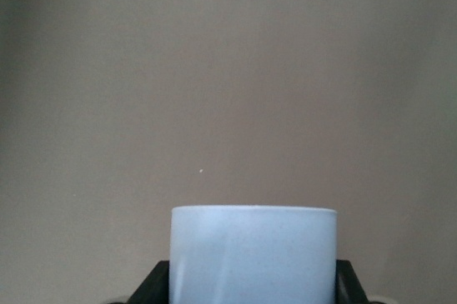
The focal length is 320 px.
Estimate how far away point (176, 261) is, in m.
0.13
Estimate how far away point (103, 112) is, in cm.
49.5
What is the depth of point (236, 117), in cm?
50.7
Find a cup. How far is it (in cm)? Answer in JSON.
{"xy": [253, 276], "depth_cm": 11.2}
